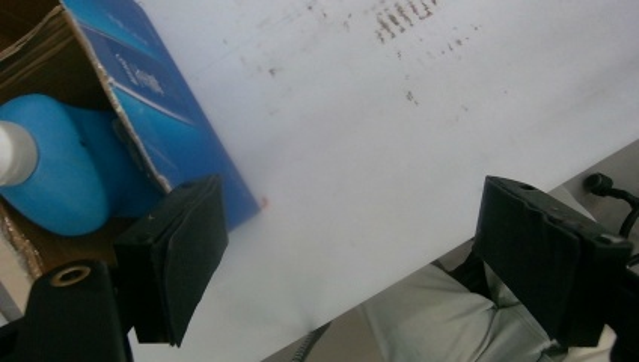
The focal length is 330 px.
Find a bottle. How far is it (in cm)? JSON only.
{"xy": [74, 183], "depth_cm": 17.9}
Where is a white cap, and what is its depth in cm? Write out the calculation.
Pixel: (18, 150)
Opposite edges: (18, 125), (18, 183)
Size in the image = 183 - 125 = 58 px
Actual size ≈ 2.9 cm
Distance = focal length × actual size / size in the image = 330 × 2.9 / 58 = 16.5 cm
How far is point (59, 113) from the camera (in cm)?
18.1
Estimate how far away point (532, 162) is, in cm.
34.3
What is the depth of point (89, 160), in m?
0.186
